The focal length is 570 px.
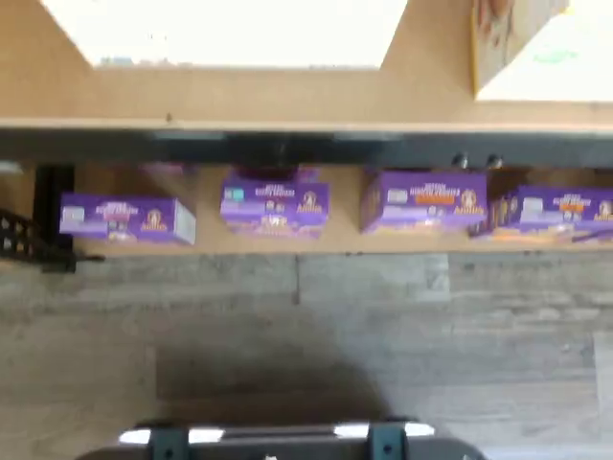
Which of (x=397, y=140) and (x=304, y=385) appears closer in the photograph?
(x=397, y=140)

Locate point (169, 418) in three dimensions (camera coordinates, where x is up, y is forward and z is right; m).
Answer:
(-0.296, 0.969, -0.243)

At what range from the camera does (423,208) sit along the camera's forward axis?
0.747 m

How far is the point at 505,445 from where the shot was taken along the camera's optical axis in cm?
99.5

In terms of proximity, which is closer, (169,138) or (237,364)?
(169,138)

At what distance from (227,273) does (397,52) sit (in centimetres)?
74.6

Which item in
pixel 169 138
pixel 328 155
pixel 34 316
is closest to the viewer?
pixel 169 138

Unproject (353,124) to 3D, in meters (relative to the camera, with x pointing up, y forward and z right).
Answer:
(0.059, 0.293, 0.020)

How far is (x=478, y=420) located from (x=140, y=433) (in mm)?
584

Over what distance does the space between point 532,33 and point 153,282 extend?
2.817ft

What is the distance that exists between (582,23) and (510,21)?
1.67 inches

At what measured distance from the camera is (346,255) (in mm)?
1014

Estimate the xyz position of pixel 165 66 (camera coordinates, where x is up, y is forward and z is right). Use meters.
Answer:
(0.085, 0.286, -0.074)

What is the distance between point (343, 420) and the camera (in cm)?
98.5

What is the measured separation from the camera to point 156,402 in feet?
3.186

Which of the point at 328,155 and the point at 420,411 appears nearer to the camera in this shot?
the point at 328,155

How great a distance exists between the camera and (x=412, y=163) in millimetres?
354

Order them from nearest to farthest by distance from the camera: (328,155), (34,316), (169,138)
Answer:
(169,138) < (328,155) < (34,316)

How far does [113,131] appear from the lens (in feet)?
0.986

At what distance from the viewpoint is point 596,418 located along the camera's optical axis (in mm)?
1007

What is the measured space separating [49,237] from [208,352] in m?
0.314

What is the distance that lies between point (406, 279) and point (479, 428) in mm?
281

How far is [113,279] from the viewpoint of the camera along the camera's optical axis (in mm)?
990
